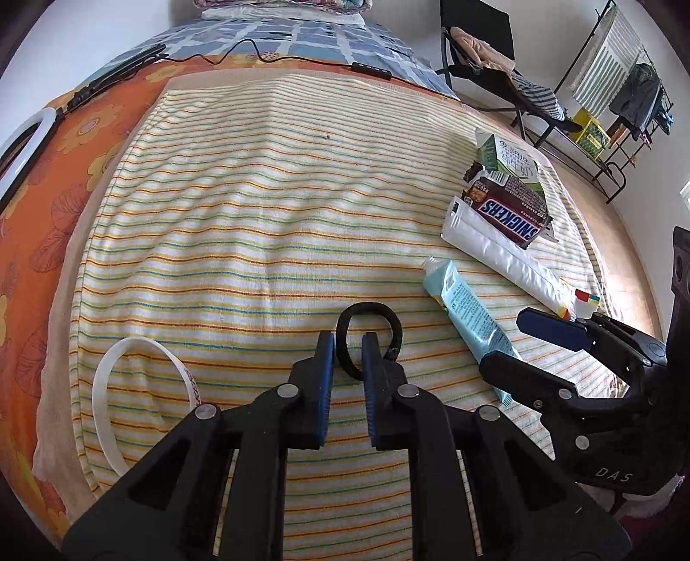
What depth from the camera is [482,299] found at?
0.541 ft

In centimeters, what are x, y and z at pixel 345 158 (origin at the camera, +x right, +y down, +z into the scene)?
(0.0, -8.6, 18.9)

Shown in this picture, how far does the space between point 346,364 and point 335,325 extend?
0.021 metres

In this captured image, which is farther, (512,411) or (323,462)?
(512,411)

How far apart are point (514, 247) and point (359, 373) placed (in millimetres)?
157

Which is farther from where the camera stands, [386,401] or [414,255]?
[414,255]

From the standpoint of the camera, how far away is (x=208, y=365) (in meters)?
0.105

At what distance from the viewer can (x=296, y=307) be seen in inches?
5.14

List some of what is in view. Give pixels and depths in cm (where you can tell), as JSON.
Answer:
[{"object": "black hair tie", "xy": [343, 339]}, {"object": "striped blanket", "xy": [268, 207], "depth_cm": 15.1}]

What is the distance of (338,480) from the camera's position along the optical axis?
0.314 ft

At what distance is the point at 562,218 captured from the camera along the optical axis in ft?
0.879

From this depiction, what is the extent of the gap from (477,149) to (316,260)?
246 millimetres

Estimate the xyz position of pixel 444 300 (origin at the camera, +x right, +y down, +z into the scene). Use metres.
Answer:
(0.054, 0.016, 0.137)

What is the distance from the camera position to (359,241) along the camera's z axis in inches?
6.22

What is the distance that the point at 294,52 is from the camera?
40.7cm

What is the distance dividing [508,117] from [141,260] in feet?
7.019

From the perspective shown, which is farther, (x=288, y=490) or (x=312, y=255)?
(x=312, y=255)

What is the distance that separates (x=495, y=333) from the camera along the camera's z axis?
0.145 m
